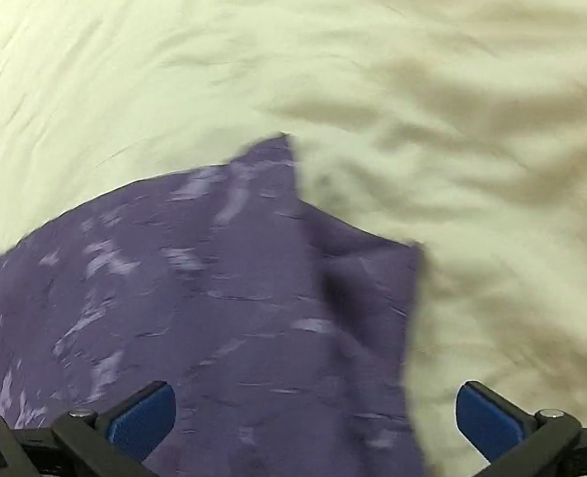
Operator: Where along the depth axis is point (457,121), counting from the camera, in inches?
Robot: 8.3 inches
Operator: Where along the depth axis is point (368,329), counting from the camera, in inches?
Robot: 6.9 inches
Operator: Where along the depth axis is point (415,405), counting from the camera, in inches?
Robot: 6.2 inches
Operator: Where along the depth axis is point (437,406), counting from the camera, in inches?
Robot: 6.1 inches
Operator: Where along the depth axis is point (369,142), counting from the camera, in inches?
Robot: 9.0 inches
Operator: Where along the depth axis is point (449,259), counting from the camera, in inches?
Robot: 7.2 inches
